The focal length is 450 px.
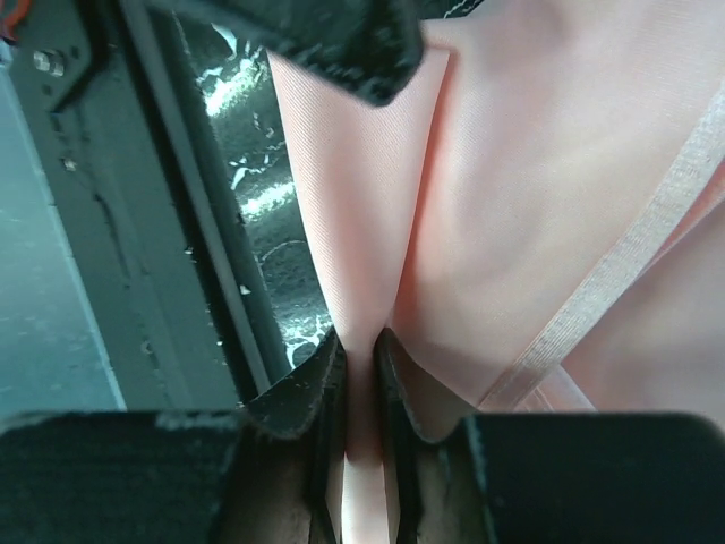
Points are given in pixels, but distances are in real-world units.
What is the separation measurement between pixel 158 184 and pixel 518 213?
0.606 ft

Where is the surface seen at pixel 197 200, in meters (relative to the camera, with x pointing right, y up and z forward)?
(-0.083, 0.037, 0.216)

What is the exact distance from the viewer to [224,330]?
224 mm

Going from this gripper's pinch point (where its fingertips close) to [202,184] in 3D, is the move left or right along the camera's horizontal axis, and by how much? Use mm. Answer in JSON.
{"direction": "left", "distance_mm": 77}

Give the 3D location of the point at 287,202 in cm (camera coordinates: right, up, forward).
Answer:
(-3.3, 3.1, 18.2)

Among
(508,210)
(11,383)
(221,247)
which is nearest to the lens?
(508,210)

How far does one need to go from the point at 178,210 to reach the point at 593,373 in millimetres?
196

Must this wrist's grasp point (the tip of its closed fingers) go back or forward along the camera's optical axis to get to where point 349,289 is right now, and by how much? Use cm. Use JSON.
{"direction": "back", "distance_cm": 2.8}

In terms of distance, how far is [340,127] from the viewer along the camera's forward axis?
0.374 ft

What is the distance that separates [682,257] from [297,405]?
0.10m

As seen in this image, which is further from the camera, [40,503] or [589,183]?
[589,183]

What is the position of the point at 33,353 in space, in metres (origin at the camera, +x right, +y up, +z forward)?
(-0.279, -0.063, 0.366)

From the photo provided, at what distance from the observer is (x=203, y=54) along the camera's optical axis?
0.19 meters

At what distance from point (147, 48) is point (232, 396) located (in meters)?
0.18

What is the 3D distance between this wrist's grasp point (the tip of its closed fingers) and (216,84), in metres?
0.13

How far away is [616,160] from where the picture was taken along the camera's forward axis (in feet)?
0.34

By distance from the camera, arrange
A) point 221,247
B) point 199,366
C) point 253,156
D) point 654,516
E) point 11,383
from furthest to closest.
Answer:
point 11,383, point 199,366, point 221,247, point 253,156, point 654,516

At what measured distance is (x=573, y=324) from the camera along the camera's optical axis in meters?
0.11

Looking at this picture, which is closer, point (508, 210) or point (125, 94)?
point (508, 210)

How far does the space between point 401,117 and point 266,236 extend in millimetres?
97

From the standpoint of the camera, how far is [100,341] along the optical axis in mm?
292

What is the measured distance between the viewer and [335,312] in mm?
122

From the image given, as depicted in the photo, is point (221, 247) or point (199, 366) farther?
point (199, 366)

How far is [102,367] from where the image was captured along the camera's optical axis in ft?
0.98

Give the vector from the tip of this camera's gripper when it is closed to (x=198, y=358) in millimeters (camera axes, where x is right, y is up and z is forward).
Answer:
(-88, -24, 88)

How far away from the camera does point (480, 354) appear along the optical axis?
12.5 centimetres
